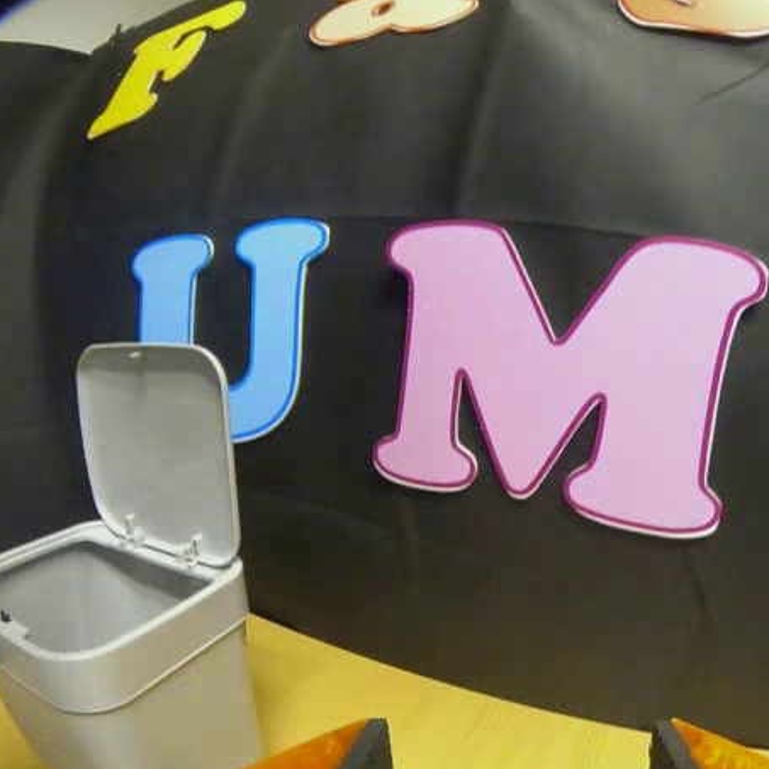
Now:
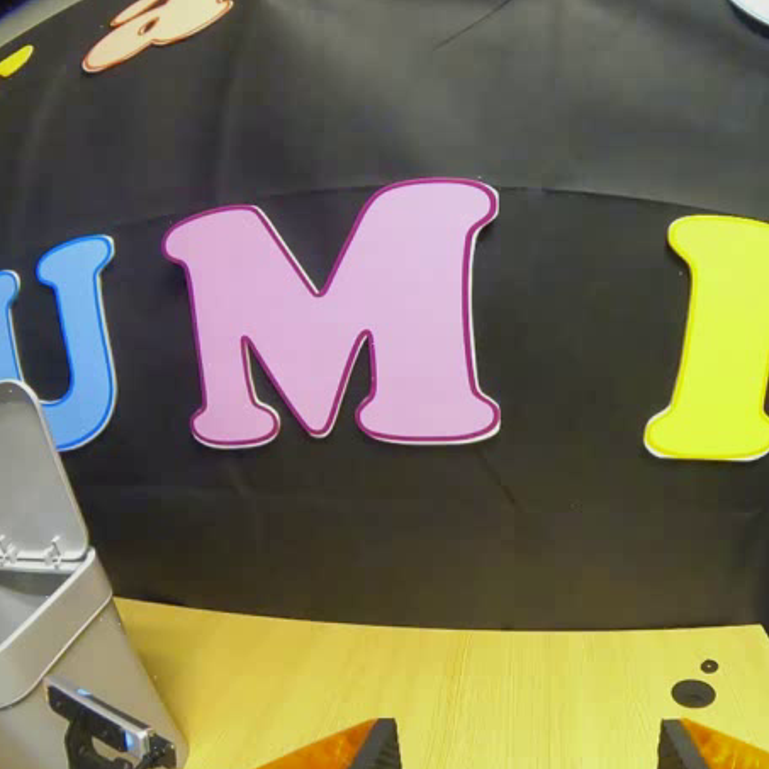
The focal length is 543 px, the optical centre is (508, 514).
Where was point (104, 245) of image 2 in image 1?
[319, 233]
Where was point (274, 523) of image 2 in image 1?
[435, 573]
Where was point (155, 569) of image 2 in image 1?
[281, 588]
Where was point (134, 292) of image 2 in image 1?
[340, 292]
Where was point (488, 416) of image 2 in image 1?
[707, 513]
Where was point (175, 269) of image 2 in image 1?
[396, 277]
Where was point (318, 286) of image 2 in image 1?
[557, 332]
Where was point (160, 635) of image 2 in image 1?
[267, 656]
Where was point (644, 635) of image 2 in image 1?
out of view
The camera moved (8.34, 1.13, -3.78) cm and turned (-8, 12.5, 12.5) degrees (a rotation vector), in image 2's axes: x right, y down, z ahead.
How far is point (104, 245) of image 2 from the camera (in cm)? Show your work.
In image 1: (319, 233)
Lens distortion: too large to triangulate
Estimated depth ≈ 41.8 cm
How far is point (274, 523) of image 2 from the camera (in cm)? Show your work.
In image 1: (435, 573)
Lens distortion: too large to triangulate
Estimated depth ≈ 61.6 cm
